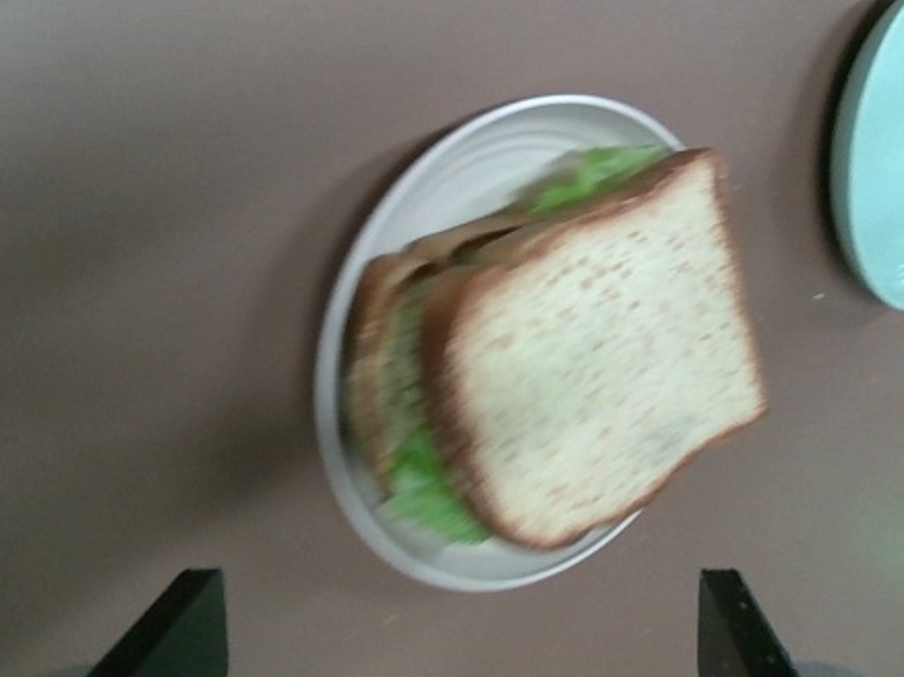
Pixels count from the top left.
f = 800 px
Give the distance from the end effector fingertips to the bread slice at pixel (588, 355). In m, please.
0.123m
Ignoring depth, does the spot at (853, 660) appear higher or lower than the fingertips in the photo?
lower
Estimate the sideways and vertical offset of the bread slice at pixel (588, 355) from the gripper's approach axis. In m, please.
right: 0.035m; up: 0.027m
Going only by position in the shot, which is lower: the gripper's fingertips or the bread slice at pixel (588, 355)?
the gripper's fingertips
